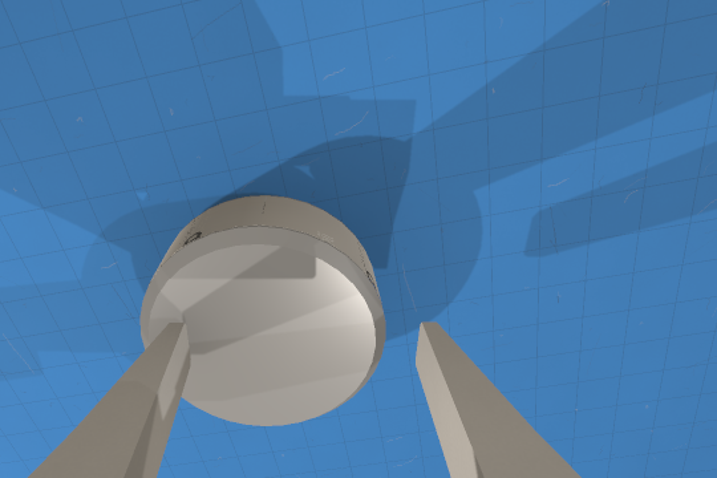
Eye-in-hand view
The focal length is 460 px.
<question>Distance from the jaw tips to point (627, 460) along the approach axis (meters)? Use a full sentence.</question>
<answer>The forward distance from the fingertips along the approach axis to point (627, 460) is 0.036 meters.</answer>
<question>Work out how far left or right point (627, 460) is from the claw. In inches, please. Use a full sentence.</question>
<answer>Seen from the wrist camera, point (627, 460) is offset from the fingertips by 6.4 inches to the right.</answer>
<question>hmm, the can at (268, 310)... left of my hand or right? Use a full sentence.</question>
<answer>In this image, the can at (268, 310) sits on the gripper's left.</answer>
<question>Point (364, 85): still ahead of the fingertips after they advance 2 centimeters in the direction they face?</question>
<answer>yep</answer>
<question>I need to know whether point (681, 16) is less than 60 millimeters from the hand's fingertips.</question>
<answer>nope</answer>
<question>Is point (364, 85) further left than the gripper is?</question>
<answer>nope</answer>
